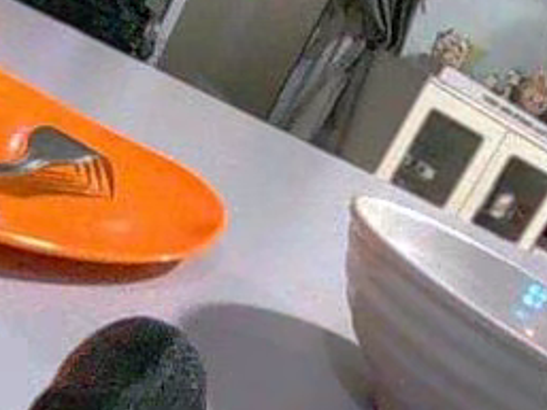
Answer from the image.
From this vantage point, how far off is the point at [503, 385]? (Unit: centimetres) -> Approx. 26.3 cm.
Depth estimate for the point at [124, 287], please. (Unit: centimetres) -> Approx. 31.5 cm.
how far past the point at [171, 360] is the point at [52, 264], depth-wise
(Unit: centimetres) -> Approx. 21.2 cm.
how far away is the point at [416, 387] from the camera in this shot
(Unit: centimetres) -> Approx. 29.3 cm.
